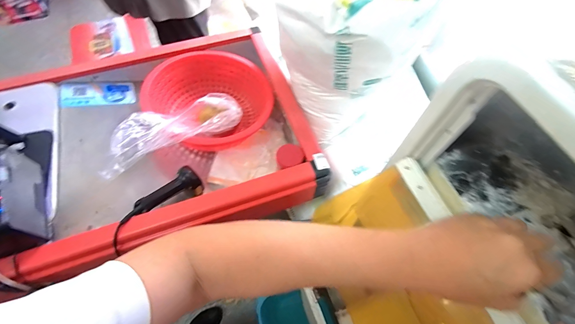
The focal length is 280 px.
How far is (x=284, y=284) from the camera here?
25.6 centimetres

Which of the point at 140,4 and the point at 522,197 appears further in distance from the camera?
the point at 140,4

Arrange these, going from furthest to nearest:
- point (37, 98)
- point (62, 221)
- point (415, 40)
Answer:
1. point (37, 98)
2. point (62, 221)
3. point (415, 40)

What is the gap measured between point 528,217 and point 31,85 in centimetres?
107.4

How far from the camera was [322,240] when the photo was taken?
9.91 inches

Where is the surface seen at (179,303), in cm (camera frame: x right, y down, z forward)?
(-9.6, 12.7, 25.3)

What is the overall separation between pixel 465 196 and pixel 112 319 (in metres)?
0.36

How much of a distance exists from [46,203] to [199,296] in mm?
528

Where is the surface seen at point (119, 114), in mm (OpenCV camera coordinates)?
(-447, -126, 753)

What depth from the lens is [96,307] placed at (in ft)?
0.67

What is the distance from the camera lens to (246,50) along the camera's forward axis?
0.89m

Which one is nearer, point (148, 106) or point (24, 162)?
point (24, 162)

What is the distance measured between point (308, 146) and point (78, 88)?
0.66 m

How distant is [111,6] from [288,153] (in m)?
0.82

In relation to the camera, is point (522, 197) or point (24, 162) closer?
point (522, 197)

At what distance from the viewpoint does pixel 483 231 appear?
0.23 metres

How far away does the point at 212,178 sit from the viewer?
73.9 centimetres

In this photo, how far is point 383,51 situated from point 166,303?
0.51 meters

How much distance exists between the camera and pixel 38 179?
584 millimetres

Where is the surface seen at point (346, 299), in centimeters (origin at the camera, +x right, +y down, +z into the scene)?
(13.8, 31.9, 66.0)

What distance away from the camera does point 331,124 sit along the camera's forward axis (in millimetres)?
756

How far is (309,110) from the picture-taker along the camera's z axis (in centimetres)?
73.8

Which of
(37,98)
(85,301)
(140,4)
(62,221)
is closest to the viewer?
(85,301)
